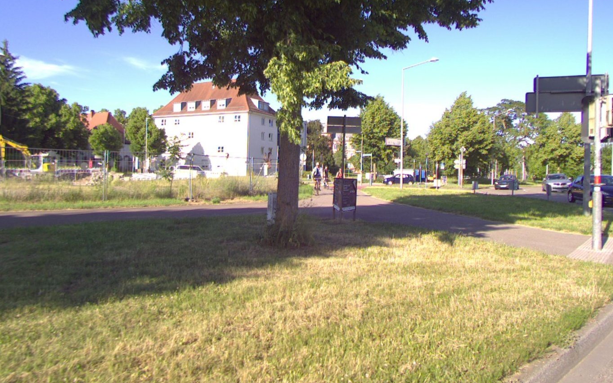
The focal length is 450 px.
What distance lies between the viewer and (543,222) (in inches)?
537

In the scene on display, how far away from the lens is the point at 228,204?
16.9m

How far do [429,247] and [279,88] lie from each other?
4724 millimetres

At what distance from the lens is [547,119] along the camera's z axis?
234 ft

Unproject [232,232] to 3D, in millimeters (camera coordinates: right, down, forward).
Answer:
(-1503, 785, 8987)

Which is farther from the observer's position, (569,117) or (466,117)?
(569,117)

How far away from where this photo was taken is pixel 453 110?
61930 millimetres

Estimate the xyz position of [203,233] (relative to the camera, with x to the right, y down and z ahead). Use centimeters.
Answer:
(-207, 82, 885)

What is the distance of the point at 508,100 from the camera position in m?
76.7

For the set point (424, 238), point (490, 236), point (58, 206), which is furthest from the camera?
point (58, 206)

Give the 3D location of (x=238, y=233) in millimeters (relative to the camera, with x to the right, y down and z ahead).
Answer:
(-1392, 808, 8972)

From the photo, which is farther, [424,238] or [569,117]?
[569,117]

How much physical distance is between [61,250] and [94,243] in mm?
775

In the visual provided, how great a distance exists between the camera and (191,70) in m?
8.24

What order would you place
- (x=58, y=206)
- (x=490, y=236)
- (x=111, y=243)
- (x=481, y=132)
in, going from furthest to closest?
(x=481, y=132) → (x=58, y=206) → (x=490, y=236) → (x=111, y=243)

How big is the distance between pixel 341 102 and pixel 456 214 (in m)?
6.54

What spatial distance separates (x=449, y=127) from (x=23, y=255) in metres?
59.4

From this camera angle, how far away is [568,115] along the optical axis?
2760 inches

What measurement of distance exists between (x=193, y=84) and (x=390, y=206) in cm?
1161

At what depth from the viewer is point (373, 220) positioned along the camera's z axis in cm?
1335

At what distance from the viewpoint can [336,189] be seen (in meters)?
13.3

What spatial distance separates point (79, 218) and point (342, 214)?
711cm

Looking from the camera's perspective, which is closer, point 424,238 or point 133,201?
point 424,238
